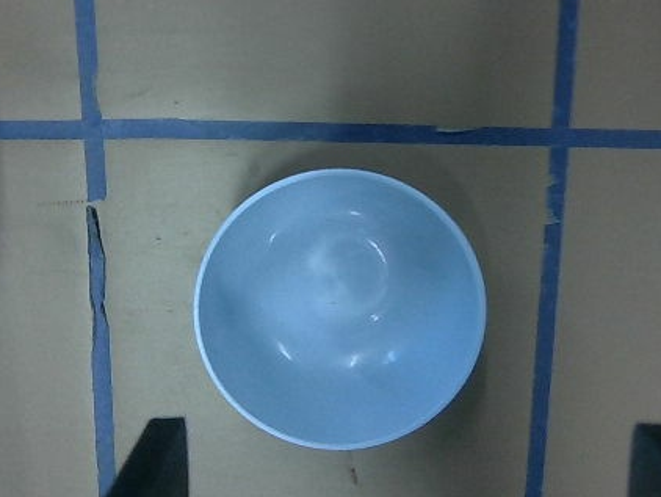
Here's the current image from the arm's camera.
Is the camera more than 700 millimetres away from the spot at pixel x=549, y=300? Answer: No
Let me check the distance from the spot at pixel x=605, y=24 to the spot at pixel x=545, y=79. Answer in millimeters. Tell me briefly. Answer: approx 40 millimetres
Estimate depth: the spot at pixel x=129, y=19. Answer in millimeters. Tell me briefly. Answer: Depth: 362 millimetres.
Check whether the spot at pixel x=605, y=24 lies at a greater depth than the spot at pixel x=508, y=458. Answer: No
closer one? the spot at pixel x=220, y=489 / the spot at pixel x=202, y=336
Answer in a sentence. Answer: The spot at pixel x=202, y=336 is nearer.
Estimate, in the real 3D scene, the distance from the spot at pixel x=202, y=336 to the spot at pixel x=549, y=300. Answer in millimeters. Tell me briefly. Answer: Roughly 189 millimetres.
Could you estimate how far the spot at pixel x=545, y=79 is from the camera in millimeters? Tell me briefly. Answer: About 371 millimetres.
